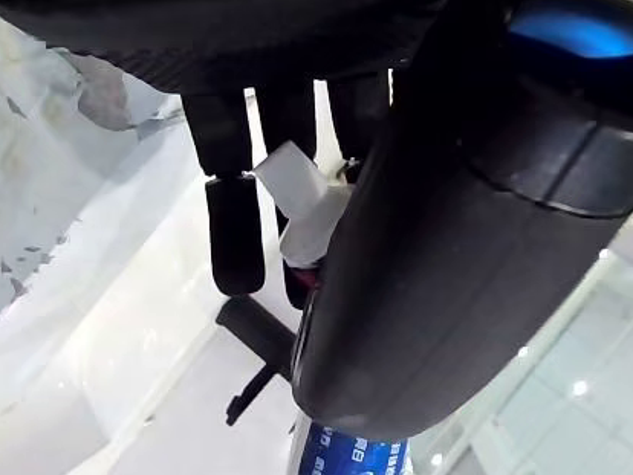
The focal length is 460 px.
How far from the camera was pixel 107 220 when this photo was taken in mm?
264

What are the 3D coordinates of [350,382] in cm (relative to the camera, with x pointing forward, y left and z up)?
(7.5, -0.6, -2.3)

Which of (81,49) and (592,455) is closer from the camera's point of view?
(81,49)

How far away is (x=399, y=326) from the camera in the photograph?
0.063 metres

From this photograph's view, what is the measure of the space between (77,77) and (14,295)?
0.366 feet

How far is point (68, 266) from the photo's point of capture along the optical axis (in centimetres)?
26.2

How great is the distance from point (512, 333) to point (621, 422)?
82.1cm

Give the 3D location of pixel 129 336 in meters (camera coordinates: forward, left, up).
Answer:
(0.635, 0.248, -0.131)

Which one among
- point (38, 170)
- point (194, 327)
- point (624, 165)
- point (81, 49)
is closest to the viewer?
point (624, 165)

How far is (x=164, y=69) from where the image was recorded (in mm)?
91

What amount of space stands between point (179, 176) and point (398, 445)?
243mm

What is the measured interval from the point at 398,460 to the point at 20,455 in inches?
21.85

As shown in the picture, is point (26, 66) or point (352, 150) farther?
point (26, 66)

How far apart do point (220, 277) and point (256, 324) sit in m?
0.519

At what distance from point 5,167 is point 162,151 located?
0.240 ft

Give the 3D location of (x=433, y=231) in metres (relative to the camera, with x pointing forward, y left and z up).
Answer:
(0.054, -0.014, 0.001)

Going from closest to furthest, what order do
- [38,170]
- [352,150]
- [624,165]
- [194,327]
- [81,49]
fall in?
[624,165], [81,49], [352,150], [38,170], [194,327]

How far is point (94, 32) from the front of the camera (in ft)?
0.208

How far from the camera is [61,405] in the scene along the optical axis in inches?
23.09

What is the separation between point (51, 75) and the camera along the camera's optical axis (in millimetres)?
229

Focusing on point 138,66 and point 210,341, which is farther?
point 210,341

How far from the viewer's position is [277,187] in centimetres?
13.2

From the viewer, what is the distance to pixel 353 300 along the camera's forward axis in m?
0.067
